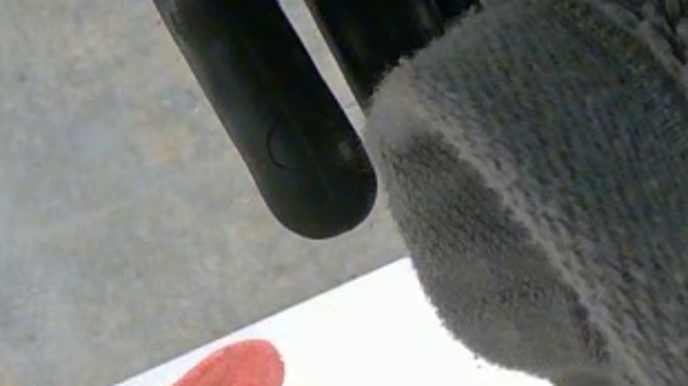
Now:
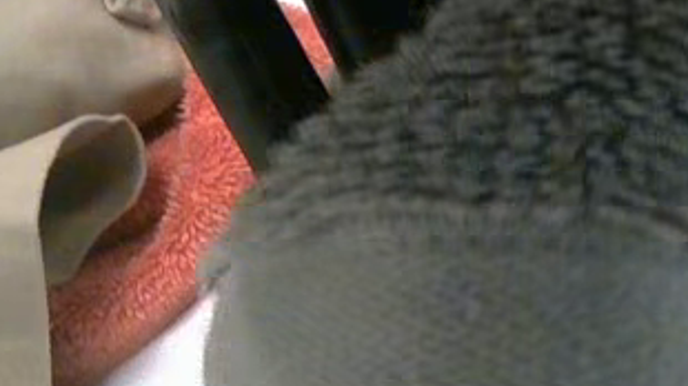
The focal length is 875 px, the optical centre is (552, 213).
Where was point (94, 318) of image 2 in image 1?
out of view
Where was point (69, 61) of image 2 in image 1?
out of view
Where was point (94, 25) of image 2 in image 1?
out of view
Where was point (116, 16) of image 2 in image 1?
out of view
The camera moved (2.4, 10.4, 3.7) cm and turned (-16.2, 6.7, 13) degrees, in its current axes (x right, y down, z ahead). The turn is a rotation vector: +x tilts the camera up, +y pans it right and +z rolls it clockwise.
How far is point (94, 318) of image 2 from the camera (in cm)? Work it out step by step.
Same point in image 1: out of view, so can't triangulate
Depth by eye: about 20.1 cm
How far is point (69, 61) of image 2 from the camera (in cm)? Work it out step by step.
Same point in image 1: out of view, so can't triangulate
Depth by eye: about 21.1 cm
